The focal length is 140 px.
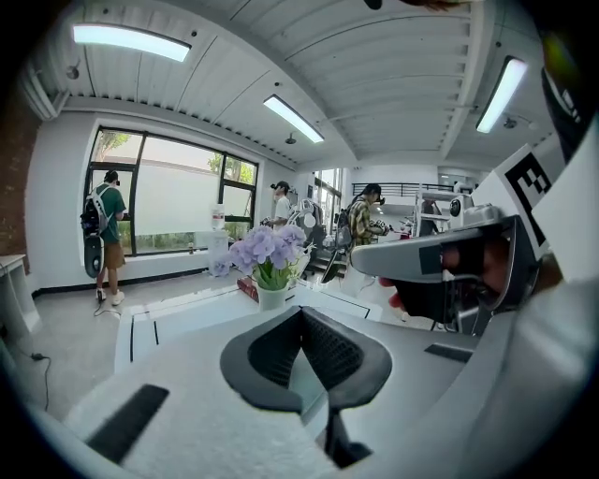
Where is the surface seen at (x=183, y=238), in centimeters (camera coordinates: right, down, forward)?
(-234.6, 0.0, 238.3)

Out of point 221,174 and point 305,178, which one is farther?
point 305,178

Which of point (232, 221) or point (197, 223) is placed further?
point (232, 221)

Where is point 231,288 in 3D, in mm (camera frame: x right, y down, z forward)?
(-319, 236, 600)

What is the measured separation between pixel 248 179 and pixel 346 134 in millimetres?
2475

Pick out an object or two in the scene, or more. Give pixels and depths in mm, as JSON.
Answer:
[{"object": "potted flower", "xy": [269, 262], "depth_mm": 226}]

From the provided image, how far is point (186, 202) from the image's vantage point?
2.292 m

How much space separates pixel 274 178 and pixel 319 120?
1.927 m

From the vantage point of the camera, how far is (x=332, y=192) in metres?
4.402

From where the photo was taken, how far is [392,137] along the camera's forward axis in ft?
6.967

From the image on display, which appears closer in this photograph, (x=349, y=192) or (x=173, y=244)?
(x=173, y=244)

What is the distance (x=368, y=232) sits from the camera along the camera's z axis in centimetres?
137.9

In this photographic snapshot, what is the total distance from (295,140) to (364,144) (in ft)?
5.147

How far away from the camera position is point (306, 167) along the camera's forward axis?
3859mm

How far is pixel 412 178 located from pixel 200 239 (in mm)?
6004

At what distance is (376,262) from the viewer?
3.49 inches

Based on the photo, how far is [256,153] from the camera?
3041 millimetres

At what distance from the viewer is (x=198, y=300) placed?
46.0 centimetres
